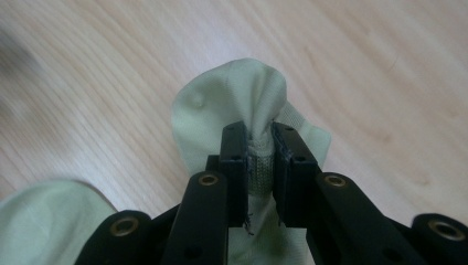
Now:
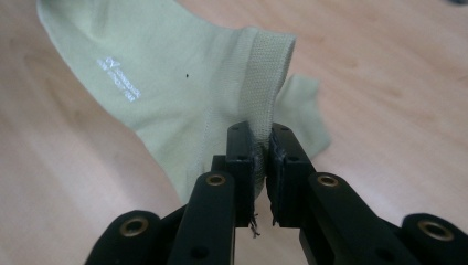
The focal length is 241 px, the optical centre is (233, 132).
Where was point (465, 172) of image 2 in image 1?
out of view
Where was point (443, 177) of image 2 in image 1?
out of view
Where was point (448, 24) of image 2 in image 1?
out of view
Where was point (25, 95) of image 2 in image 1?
out of view
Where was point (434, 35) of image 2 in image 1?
out of view
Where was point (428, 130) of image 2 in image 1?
out of view
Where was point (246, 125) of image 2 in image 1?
on the gripper
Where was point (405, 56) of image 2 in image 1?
out of view
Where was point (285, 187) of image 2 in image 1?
on the gripper
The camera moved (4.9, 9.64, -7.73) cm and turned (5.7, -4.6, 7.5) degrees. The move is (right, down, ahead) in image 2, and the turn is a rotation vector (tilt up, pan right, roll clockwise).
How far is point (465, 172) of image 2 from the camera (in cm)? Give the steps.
Match in image 1: out of view, so can't triangulate
Depth by eye ~ 21.0 cm
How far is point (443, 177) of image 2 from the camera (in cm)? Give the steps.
Match in image 1: out of view, so can't triangulate
Depth by eye ~ 20.9 cm
